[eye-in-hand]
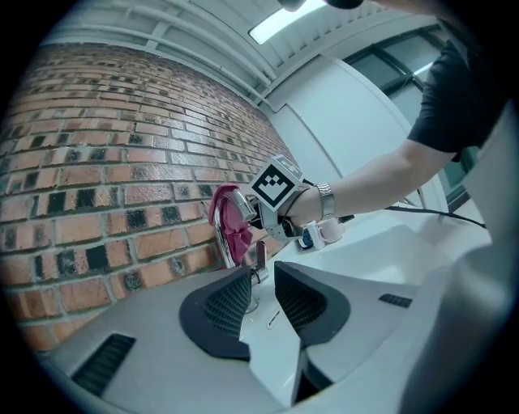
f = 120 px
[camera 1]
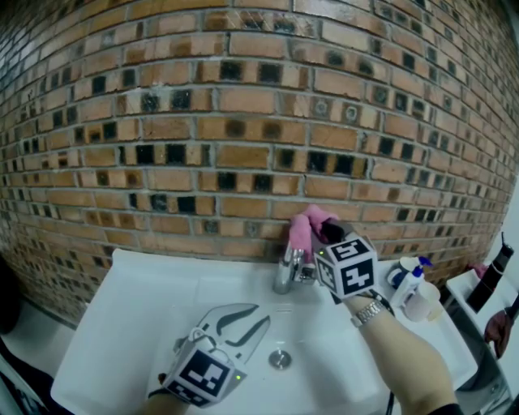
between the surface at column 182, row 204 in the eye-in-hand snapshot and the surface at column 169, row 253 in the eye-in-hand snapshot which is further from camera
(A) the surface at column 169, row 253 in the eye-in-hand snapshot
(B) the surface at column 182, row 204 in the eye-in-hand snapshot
(B)
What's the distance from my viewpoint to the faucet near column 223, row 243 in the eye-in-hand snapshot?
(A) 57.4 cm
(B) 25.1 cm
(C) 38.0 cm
(B)
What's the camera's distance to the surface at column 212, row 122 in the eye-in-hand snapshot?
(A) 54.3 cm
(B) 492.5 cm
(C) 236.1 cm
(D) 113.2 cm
(A)
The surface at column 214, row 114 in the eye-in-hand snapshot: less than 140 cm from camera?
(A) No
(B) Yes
(B)
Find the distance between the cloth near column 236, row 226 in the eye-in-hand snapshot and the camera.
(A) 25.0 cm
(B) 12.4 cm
(A)
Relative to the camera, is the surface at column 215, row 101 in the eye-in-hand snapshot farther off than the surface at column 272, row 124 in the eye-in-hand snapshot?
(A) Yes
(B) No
(B)
